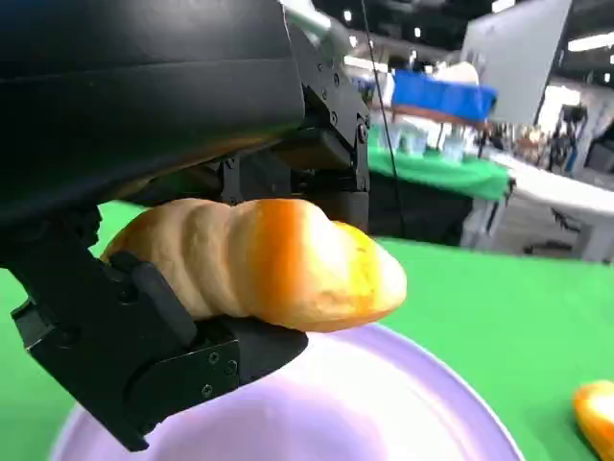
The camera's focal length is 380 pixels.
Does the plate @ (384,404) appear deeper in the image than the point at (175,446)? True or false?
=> true
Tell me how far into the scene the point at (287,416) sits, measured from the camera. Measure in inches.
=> 7.5 inches
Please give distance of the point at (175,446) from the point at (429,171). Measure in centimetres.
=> 76.4 centimetres
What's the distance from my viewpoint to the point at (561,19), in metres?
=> 1.002 metres
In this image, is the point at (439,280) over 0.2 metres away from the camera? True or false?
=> true
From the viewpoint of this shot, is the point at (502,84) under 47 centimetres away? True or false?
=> false
